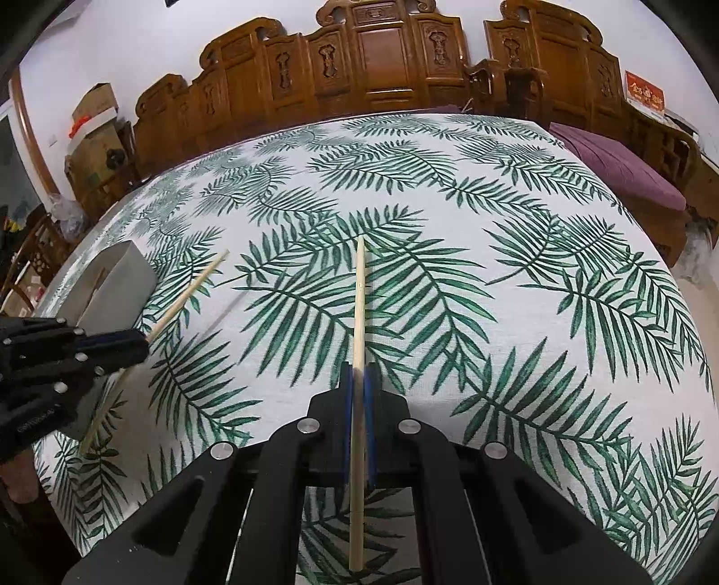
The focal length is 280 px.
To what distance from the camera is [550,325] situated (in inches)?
5.33

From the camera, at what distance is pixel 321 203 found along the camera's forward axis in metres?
0.266

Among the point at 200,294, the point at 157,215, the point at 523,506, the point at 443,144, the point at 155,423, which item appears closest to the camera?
the point at 523,506

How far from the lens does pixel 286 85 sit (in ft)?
3.160

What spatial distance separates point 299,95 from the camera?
0.987 metres

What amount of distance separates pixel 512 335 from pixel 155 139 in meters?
2.103

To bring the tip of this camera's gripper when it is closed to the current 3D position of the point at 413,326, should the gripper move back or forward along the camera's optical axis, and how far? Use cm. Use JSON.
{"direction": "forward", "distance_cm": 2.6}

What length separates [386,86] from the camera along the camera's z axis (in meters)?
0.898

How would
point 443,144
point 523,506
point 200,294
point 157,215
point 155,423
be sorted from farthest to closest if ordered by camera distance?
point 157,215, point 443,144, point 200,294, point 155,423, point 523,506

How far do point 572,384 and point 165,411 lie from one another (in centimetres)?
24.8

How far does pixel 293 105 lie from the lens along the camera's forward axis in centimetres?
102.2

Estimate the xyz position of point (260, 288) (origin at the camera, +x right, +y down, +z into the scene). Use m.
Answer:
(-0.073, -0.011, 0.199)

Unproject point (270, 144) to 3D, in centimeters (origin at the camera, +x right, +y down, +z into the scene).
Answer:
(-18.8, -34.1, 50.2)

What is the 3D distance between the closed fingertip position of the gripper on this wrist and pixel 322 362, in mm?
30

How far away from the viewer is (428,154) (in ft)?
1.025

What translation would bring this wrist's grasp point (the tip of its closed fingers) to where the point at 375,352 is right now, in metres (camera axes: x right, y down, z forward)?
(0.009, -0.010, 0.020)

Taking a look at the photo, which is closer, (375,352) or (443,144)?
(375,352)

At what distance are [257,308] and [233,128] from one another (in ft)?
4.730

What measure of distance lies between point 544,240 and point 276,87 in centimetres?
136.6

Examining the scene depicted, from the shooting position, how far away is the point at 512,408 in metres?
0.113

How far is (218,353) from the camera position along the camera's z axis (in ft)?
0.546

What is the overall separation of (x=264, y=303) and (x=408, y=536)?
0.168 metres

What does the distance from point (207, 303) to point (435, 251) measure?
181 mm

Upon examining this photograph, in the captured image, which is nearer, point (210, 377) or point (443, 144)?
point (210, 377)

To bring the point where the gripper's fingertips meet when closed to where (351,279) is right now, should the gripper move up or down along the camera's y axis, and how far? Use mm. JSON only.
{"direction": "up", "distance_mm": 53}

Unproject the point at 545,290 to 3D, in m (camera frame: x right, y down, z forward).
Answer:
(0.123, -0.009, 0.152)

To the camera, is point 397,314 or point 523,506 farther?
point 397,314
